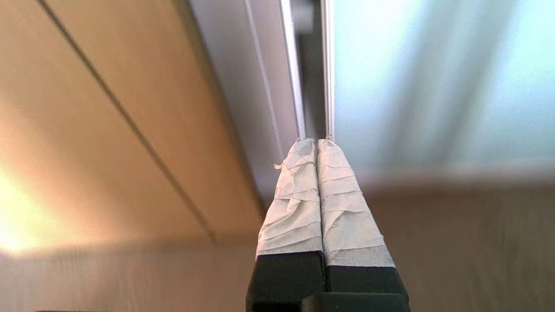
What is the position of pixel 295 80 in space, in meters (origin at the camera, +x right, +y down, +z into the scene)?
(0.046, -0.185, 0.752)

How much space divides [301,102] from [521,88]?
49.3 centimetres

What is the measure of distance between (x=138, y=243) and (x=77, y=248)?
7.89 inches

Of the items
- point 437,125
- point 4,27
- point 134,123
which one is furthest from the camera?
point 437,125

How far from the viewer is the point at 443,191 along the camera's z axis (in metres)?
0.922

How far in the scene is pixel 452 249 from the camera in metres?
0.805

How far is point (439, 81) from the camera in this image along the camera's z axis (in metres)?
0.648

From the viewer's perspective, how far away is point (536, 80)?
0.636 metres

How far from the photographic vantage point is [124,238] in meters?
0.892

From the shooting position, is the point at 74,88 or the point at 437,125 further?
the point at 437,125

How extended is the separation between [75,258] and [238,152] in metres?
0.721

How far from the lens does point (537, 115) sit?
71.0 centimetres

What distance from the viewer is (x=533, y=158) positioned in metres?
0.830

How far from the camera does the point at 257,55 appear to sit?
0.571 m

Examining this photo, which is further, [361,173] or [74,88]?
[361,173]

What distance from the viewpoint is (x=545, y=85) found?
2.118 feet

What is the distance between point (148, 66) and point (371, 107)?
1.596 feet

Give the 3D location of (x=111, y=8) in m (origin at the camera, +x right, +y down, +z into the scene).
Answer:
(-0.203, -0.181, 0.380)

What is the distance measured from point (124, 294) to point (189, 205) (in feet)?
1.189

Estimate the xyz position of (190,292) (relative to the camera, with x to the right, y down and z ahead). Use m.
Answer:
(-0.238, 0.377, 0.829)

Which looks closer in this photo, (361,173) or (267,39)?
(267,39)

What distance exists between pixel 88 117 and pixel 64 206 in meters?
0.355

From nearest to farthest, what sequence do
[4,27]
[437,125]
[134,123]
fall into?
[4,27] < [134,123] < [437,125]
